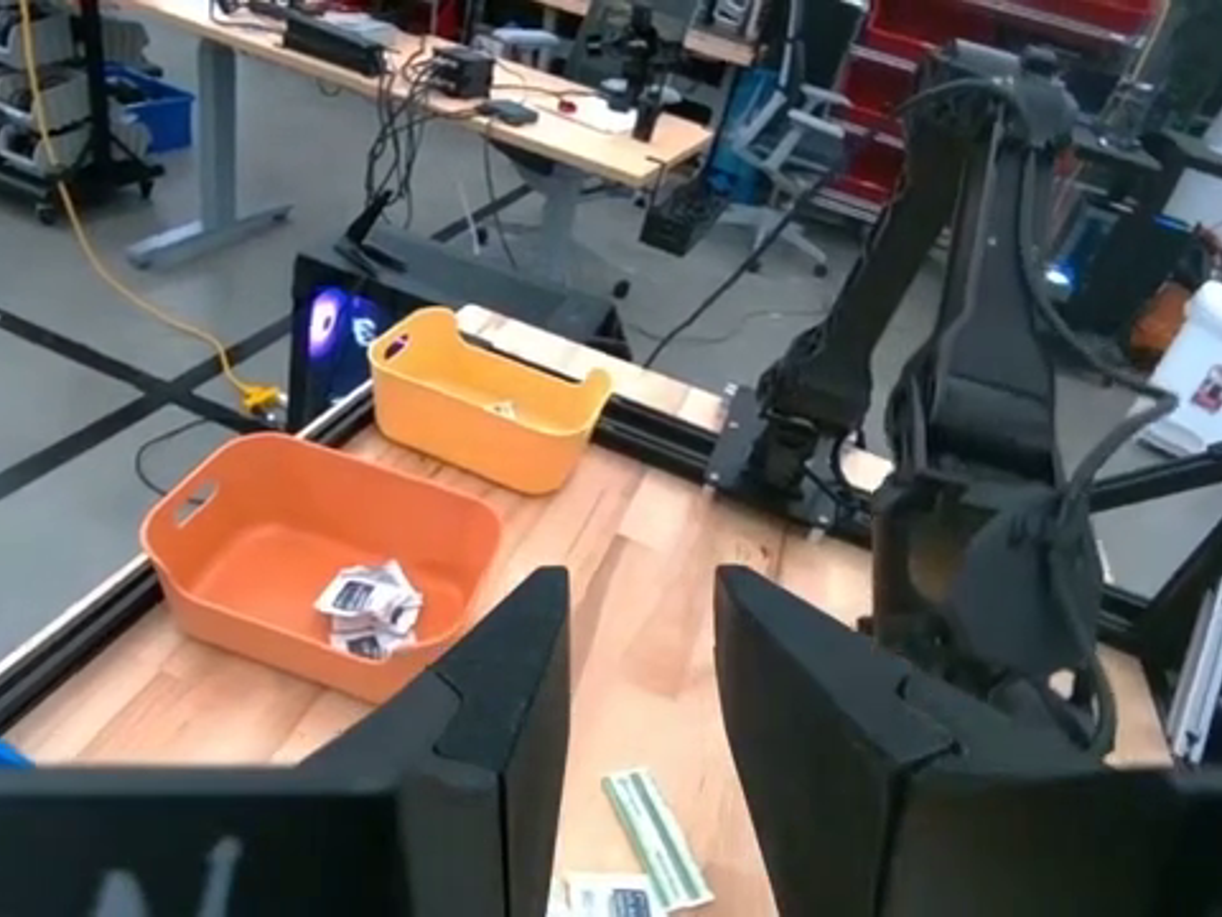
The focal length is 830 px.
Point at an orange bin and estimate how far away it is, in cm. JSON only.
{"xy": [286, 513], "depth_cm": 60.5}
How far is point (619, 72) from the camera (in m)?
2.394
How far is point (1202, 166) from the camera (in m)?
3.208
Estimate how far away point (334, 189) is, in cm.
337.0
